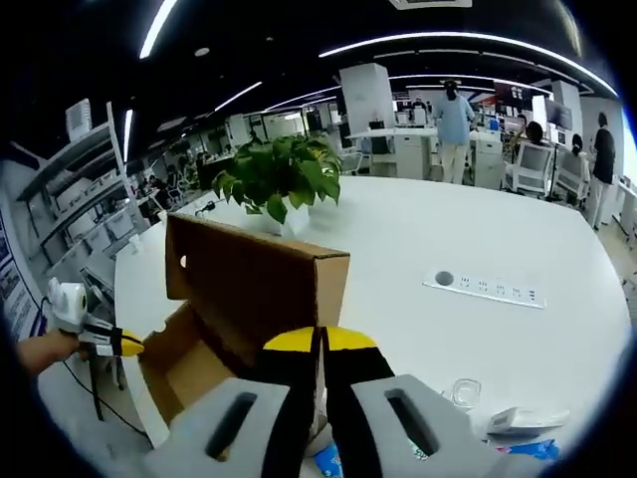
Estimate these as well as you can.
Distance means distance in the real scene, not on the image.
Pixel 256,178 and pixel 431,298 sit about 46.5 cm from each other.
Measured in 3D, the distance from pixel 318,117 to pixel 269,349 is 621.3 cm.
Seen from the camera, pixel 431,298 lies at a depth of 33.0 cm.
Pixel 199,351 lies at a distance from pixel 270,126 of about 606.8 cm.
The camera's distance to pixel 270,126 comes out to 527.6 cm.
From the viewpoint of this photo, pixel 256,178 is 48.7 cm away.
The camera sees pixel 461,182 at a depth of 213.9 cm.
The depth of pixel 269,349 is 8.4 cm.
